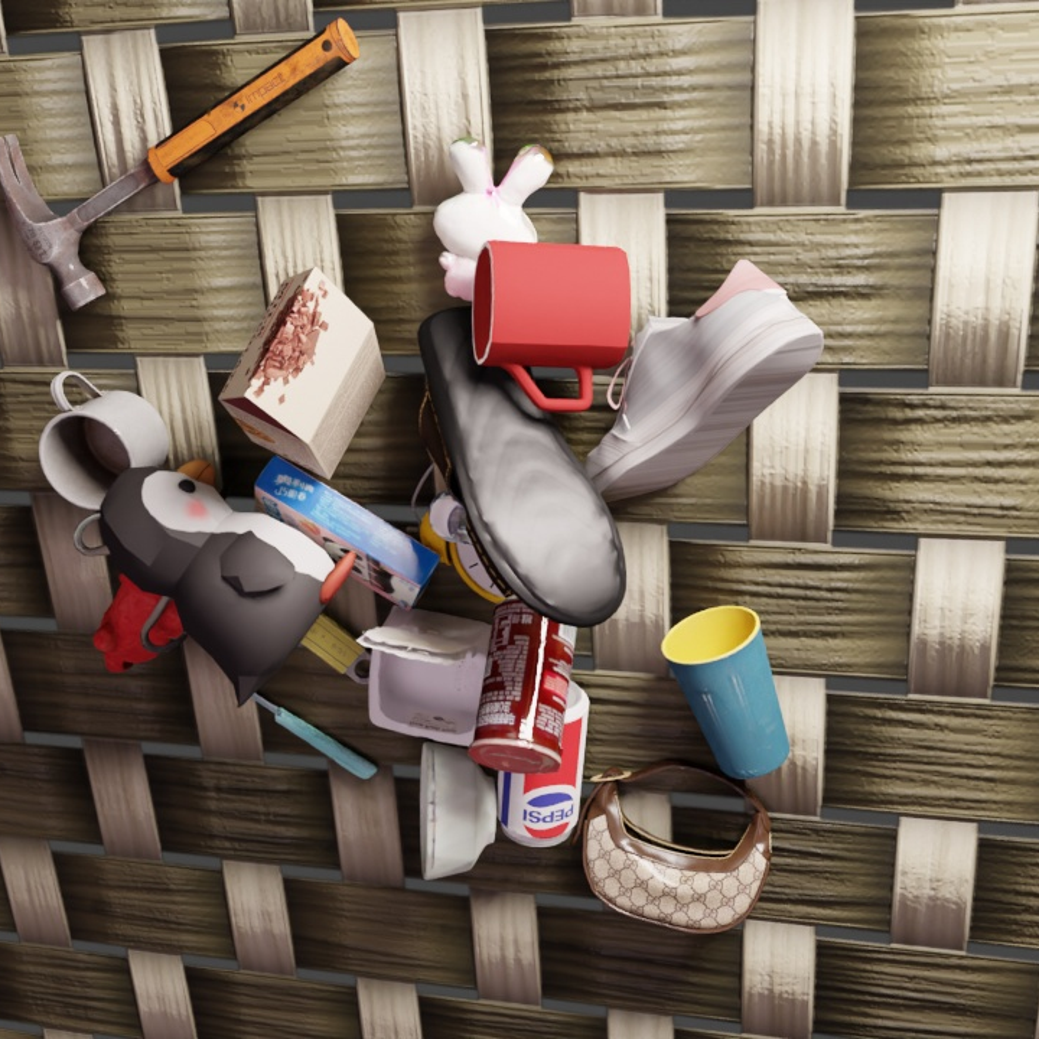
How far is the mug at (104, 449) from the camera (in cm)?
108.2
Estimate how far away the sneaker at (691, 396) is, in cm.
94.7
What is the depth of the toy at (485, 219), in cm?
95.6
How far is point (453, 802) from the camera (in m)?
1.099
